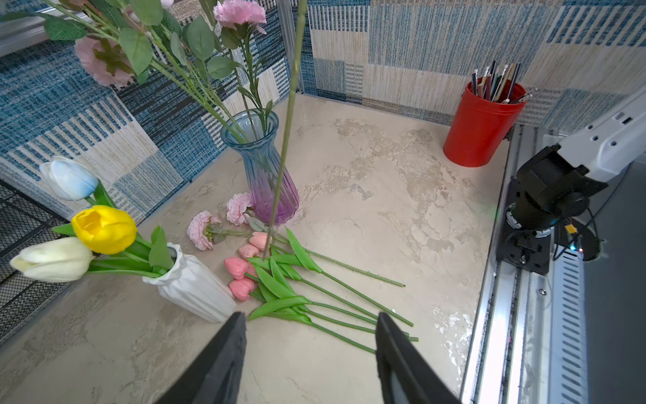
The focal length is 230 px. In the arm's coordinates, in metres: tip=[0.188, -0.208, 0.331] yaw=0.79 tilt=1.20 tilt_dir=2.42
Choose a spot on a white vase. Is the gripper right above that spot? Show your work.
White vase: pixel (189, 285)
Where the gripper would land: (346, 384)
Error right in the picture ≈ -0.192 m
Error up in the picture ≈ 0.091 m
Picture right, in the arm's axes = (cos(yaw), sin(yaw)) = (cos(0.79), sin(0.79)) = (0.704, 0.710)
Picture up, in the arm's axes = (-sin(yaw), cos(yaw)) = (-0.710, 0.704)
Move = error right × picture right + error up × picture up = -0.192 × (0.704, 0.710) + 0.091 × (-0.710, 0.704) = (-0.200, -0.072) m
Goal = tip + move = (0.188, -0.208) + (-0.200, -0.072) = (-0.012, -0.280) m
Length of the move = √((-0.200)² + (-0.072)²) = 0.213 m
Lined up (within 0.02 m)? 0.213 ≥ 0.02, so no
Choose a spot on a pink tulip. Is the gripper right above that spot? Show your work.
Pink tulip: pixel (247, 250)
Where the gripper would land: (346, 384)
Error right in the picture ≈ -0.177 m
Error up in the picture ≈ 0.202 m
Picture right, in the arm's axes = (cos(yaw), sin(yaw)) = (cos(0.79), sin(0.79)) = (0.704, 0.710)
Picture up, in the arm's axes = (-sin(yaw), cos(yaw)) = (-0.710, 0.704)
Move = error right × picture right + error up × picture up = -0.177 × (0.704, 0.710) + 0.202 × (-0.710, 0.704) = (-0.268, 0.017) m
Goal = tip + move = (0.188, -0.208) + (-0.268, 0.017) = (-0.080, -0.191) m
Length of the move = √((-0.268)² + 0.017²) = 0.269 m
Lined up (within 0.02 m)? 0.269 ≥ 0.02, so no
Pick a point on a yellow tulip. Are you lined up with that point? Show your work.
Yellow tulip: pixel (104, 226)
Where the gripper would land: (346, 384)
Error right in the picture ≈ -0.147 m
Error up in the picture ≈ 0.065 m
Picture right, in the arm's axes = (cos(yaw), sin(yaw)) = (cos(0.79), sin(0.79)) = (0.704, 0.710)
Picture up, in the arm's axes = (-sin(yaw), cos(yaw)) = (-0.710, 0.704)
Move = error right × picture right + error up × picture up = -0.147 × (0.704, 0.710) + 0.065 × (-0.710, 0.704) = (-0.150, -0.059) m
Goal = tip + move = (0.188, -0.208) + (-0.150, -0.059) = (0.038, -0.267) m
Length of the move = √((-0.150)² + (-0.059)²) = 0.161 m
Lined up (within 0.02 m)? 0.161 ≥ 0.02, so no
